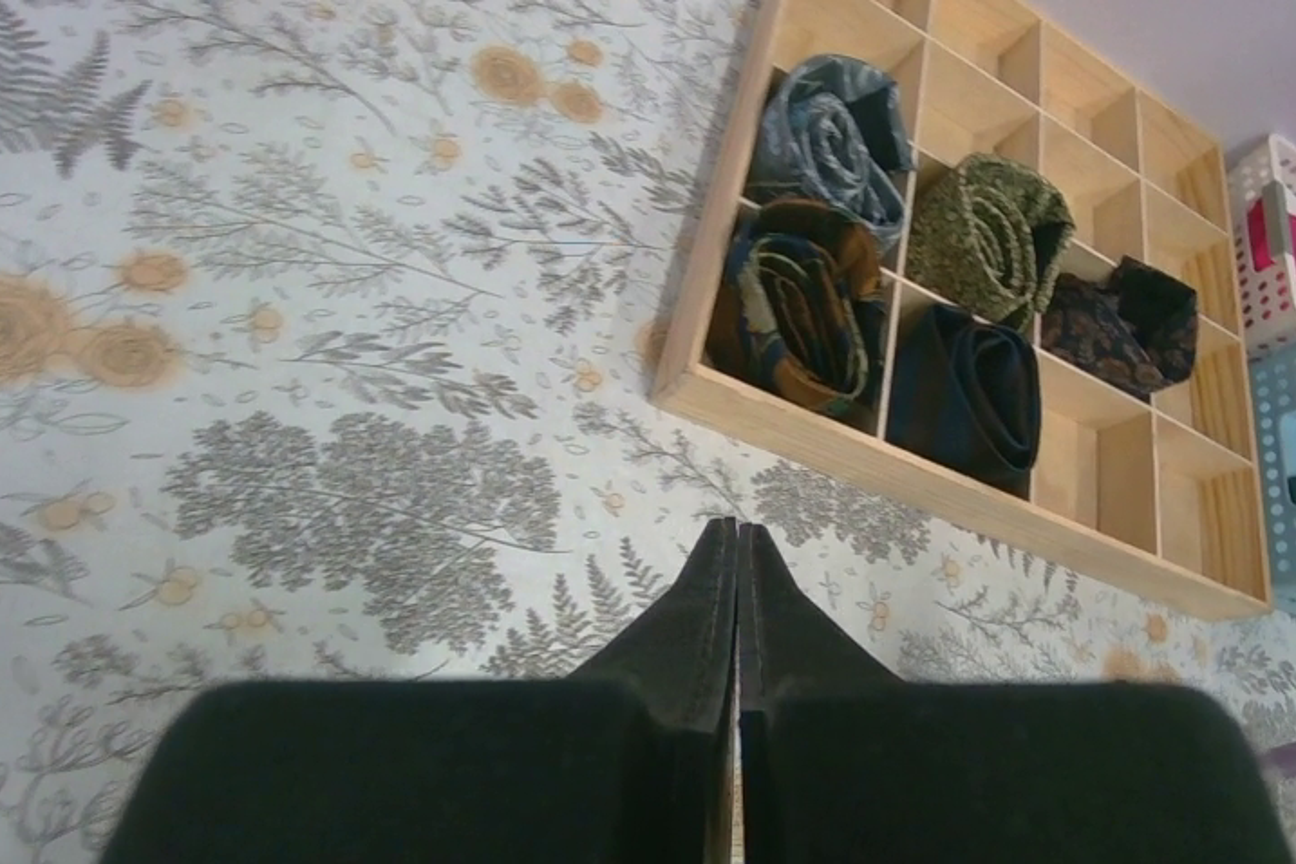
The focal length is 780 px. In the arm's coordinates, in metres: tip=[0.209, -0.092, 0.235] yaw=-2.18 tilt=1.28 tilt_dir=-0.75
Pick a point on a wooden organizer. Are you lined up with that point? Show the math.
Wooden organizer: at (1141, 514)
Spot straight below the gripper: (524, 654)
Error right in the picture ~ 0.380 m
Error up in the picture ~ 0.105 m
Picture right, in the arm's axes = (cos(yaw), sin(yaw)) = (cos(-2.18), sin(-2.18)) = (-0.572, -0.820)
Picture up, in the arm's axes = (-sin(yaw), cos(yaw)) = (0.820, -0.572)
Move = error right * picture right + error up * picture up = 0.380 * (-0.572, -0.820) + 0.105 * (0.820, -0.572) = (-0.131, -0.372) m
Target = tip + move = (0.209, -0.092) + (-0.131, -0.372) = (0.078, -0.464) m
Length of the move = sqrt((-0.131)**2 + (-0.372)**2) = 0.394 m
Lined up (within 0.02 m)? 0.394 >= 0.02, so no
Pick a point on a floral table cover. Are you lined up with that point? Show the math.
Floral table cover: at (342, 474)
Spot straight below the gripper: (524, 654)
Error right in the picture ~ -0.086 m
Error up in the picture ~ 0.071 m
Picture right, in the arm's axes = (cos(yaw), sin(yaw)) = (cos(-2.18), sin(-2.18)) = (-0.572, -0.820)
Picture up, in the arm's axes = (-sin(yaw), cos(yaw)) = (0.820, -0.572)
Move = error right * picture right + error up * picture up = -0.086 * (-0.572, -0.820) + 0.071 * (0.820, -0.572) = (0.107, 0.030) m
Target = tip + move = (0.209, -0.092) + (0.107, 0.030) = (0.316, -0.062) m
Length of the move = sqrt(0.107**2 + 0.030**2) = 0.111 m
Lined up (within 0.02 m)? 0.111 >= 0.02, so no
